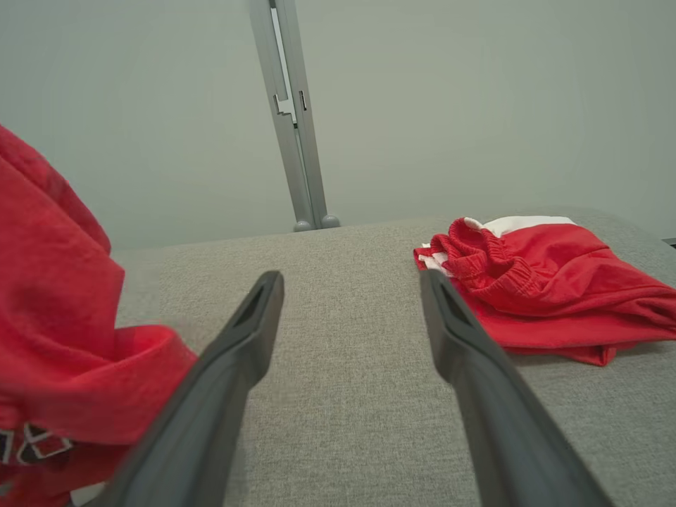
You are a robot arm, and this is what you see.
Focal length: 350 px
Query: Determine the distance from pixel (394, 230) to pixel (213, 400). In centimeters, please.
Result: It comes to 37 cm.
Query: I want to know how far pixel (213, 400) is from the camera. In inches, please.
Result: The depth is 3 in.
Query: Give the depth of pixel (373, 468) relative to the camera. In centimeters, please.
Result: It's roughly 19 cm from the lens.
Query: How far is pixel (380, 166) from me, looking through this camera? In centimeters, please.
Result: About 68 cm from the camera.
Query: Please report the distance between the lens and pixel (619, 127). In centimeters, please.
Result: The camera is 64 cm from pixel (619, 127).
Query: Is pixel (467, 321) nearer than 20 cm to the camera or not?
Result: yes
